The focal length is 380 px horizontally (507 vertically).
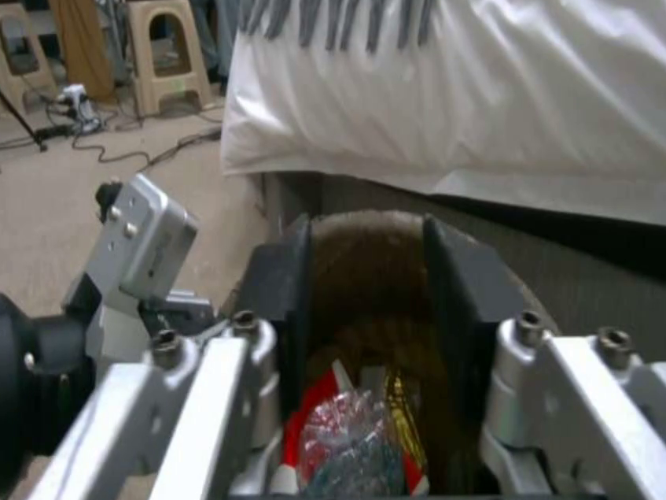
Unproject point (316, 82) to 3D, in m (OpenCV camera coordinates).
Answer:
(-0.030, -0.228, 0.686)

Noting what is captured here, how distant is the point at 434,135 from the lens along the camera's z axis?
1.911 ft

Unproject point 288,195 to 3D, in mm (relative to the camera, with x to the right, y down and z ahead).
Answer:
(-109, -101, 946)

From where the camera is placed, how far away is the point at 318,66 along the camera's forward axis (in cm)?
67.8

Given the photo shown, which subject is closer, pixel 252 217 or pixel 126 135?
pixel 252 217

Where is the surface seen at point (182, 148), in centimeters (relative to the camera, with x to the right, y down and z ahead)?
(-60.8, -30.7, 152.8)

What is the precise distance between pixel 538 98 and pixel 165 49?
6.635ft

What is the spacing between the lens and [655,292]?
53.3 cm

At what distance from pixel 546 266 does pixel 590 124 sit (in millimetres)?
249

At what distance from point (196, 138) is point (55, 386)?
1.509 meters

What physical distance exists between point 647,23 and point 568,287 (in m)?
0.332

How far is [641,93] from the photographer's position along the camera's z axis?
1.344ft

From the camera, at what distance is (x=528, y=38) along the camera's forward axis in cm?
46.5

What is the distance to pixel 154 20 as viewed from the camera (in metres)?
1.926

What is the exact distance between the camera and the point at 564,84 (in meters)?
0.452

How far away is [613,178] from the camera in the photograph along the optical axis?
0.466 m

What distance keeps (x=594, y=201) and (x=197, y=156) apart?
4.318 feet

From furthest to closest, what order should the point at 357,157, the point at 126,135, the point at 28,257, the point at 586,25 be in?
the point at 126,135, the point at 28,257, the point at 357,157, the point at 586,25

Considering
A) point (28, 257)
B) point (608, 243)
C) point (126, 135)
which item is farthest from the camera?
point (126, 135)

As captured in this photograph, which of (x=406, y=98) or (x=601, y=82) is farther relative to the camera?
(x=406, y=98)

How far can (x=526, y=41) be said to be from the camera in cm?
46.7

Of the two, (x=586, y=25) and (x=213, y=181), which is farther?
(x=213, y=181)

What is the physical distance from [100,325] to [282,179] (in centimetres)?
71.0
